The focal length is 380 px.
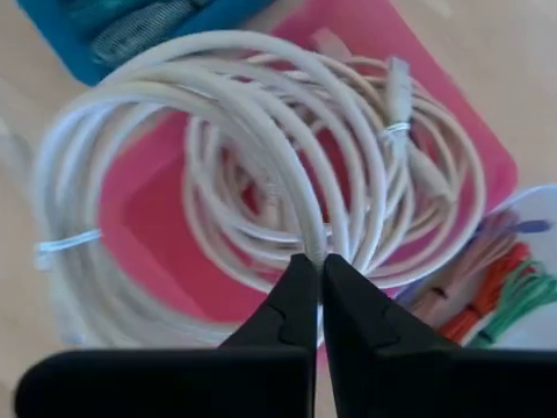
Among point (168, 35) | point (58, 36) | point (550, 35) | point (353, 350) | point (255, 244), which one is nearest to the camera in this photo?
point (353, 350)

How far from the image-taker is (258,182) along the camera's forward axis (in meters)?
0.25

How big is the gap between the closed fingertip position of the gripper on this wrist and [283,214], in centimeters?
12.6

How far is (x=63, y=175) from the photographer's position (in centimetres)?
13.6

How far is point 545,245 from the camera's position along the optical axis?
12.76 inches

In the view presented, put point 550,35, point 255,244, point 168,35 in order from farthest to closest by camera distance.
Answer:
point 550,35
point 168,35
point 255,244

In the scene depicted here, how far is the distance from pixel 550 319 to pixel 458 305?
0.09 meters

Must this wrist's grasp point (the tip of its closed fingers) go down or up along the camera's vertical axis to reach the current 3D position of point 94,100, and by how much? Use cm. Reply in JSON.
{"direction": "up", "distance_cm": 5.2}

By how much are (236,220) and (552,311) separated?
29.6 cm

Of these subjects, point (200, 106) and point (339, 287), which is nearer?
point (339, 287)

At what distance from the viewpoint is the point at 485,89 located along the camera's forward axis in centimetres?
31.8

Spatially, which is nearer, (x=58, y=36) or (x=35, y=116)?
(x=58, y=36)

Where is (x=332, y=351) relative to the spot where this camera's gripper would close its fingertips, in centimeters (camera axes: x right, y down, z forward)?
(0.0, 1.5, -2.3)

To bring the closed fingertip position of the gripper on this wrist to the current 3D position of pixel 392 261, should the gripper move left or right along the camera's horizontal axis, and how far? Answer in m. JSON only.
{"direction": "right", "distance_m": 0.066}

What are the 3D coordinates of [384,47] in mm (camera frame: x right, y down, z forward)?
(74, -113, 260)

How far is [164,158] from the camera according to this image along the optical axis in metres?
0.30

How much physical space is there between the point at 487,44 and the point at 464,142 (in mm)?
132

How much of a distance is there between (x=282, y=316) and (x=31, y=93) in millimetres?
323

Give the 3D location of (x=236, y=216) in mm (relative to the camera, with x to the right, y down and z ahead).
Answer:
(-25, 4, 225)

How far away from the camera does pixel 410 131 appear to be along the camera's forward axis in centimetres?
25.3

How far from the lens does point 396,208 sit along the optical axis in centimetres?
24.1

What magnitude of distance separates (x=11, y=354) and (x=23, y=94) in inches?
8.21

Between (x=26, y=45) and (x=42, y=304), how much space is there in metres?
0.21

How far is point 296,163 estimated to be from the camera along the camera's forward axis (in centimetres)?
10.5

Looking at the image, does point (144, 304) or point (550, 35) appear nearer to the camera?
point (144, 304)

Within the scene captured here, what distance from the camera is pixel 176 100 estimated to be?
0.361 feet

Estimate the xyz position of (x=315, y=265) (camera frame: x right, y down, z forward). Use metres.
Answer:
(0.010, 0.015, 0.099)
